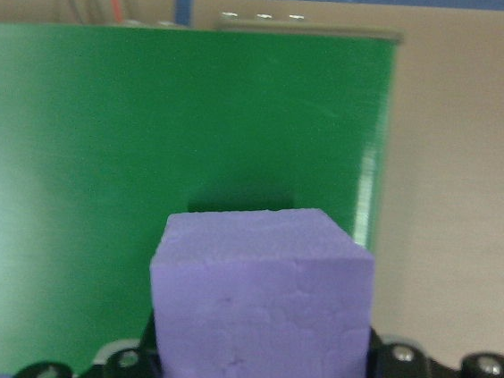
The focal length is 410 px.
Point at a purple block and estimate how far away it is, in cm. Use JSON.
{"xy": [263, 293], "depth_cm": 11.3}
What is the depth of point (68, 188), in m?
0.175
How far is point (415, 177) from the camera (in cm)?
24.7
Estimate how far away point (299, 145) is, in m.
0.174
